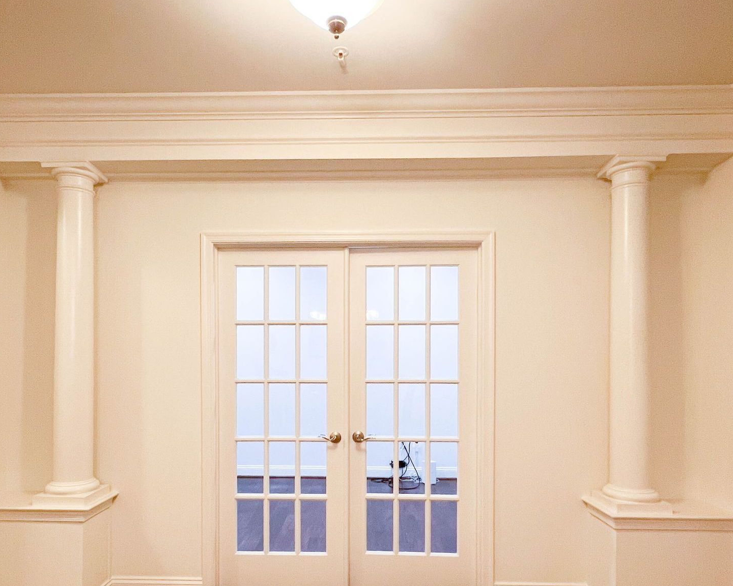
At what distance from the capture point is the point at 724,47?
2484 mm

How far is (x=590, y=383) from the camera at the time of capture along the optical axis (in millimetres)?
3109

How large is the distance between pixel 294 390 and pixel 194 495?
0.82 metres

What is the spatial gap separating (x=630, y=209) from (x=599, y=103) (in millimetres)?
573

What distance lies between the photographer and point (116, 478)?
10.0 feet

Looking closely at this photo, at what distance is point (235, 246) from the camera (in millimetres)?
3184

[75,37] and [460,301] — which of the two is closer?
[75,37]

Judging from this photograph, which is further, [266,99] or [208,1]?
[266,99]

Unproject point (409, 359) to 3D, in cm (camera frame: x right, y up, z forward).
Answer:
(24, -39, 321)

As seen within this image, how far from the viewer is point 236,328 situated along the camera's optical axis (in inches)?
126

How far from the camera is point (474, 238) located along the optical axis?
10.3 ft

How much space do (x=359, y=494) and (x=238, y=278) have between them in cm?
144

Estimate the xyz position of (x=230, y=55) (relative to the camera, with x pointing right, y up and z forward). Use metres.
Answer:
(-0.62, 1.06, 2.48)

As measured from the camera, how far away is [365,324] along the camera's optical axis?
3.21m

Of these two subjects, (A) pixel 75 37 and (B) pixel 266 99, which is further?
(B) pixel 266 99

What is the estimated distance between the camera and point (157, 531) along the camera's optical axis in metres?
3.04

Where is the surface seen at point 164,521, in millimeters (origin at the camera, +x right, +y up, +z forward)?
(-1158, -1309, 3044)

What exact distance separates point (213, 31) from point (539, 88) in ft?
5.29

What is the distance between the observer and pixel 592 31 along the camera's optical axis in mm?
2351

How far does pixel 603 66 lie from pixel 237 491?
9.63ft

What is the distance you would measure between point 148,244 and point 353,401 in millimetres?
1501
